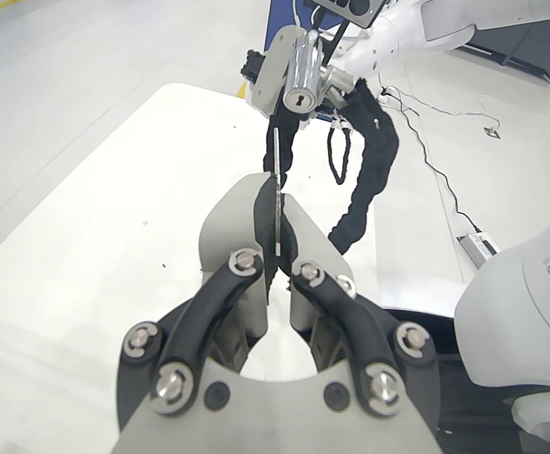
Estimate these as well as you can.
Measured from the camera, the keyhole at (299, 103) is 5.5 in away.
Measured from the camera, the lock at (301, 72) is 5.4 in away.
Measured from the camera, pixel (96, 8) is 92.9 in away.
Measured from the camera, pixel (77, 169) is 20.4 in away.
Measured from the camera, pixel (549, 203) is 66.9 in away.
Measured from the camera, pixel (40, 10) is 86.6 in away.
